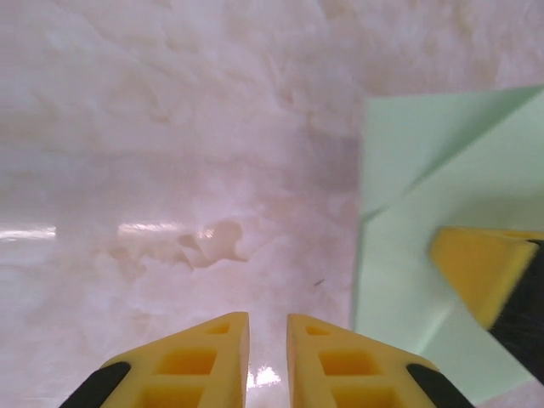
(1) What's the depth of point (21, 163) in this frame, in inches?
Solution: Around 6.1 inches.
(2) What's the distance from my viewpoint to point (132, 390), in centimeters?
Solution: That's 5.6 centimeters.
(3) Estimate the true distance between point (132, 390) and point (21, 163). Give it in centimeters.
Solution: Straight line: 14.5 centimeters.
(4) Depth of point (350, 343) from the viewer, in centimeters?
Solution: Looks like 7.2 centimeters.
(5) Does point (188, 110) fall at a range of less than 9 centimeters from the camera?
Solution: no
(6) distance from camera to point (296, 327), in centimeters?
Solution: It's 8.1 centimeters away.
